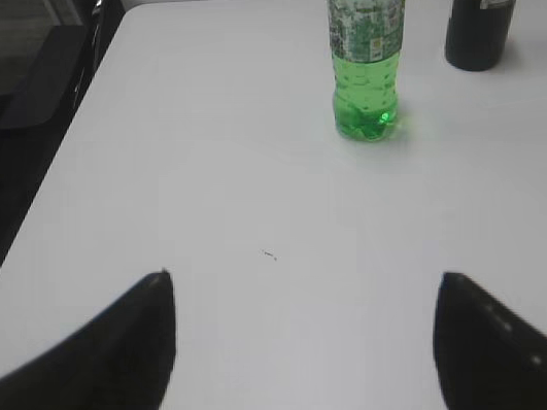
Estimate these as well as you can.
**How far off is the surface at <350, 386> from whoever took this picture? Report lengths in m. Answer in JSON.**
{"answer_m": 0.343}

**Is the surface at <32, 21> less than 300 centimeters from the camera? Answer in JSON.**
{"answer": true}

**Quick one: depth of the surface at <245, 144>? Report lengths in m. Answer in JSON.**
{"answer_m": 0.491}

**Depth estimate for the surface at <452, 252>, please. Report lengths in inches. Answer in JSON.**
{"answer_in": 15.5}

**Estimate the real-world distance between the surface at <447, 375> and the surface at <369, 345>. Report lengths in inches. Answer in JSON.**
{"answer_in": 10.1}

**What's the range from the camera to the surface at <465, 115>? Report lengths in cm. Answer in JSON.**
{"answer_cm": 48.0}

